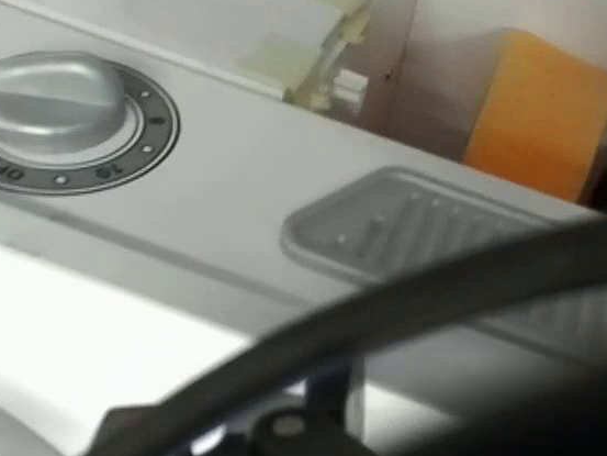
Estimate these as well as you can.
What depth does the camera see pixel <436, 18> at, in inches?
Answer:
15.9 in
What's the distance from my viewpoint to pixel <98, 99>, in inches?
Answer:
8.5 in
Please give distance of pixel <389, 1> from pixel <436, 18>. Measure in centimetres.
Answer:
8.6 cm
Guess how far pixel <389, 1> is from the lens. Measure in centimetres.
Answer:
32.6 cm
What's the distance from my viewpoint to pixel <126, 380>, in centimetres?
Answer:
20.4 cm
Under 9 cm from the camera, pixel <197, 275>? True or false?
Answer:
False
